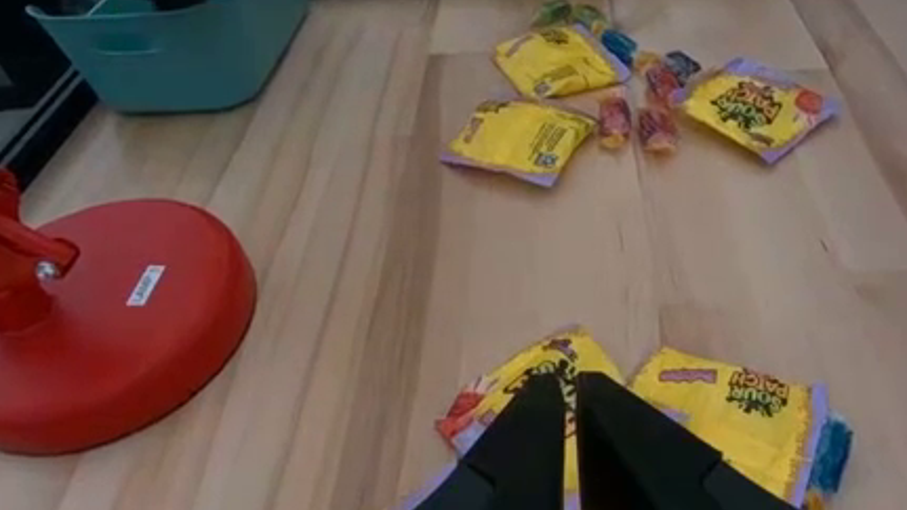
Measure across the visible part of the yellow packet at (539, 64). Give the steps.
True size ≈ 7.3 cm
Edge pixels: (504, 72), (605, 50)
Size in pixels = √((605 − 504)² + (72 − 50)²) = 103 px
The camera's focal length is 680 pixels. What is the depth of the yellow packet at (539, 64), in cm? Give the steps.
Distance = focal length × true size ÷ size in pixels = 680 × 7.3 ÷ 103 = 48.2 cm
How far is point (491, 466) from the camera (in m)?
0.07
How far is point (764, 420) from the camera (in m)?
0.26
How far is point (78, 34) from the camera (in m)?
0.43
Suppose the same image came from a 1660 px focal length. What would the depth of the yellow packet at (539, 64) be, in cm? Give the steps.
Distance = focal length × true size ÷ size in pixels = 1660 × 7.3 ÷ 103 = 117.7 cm
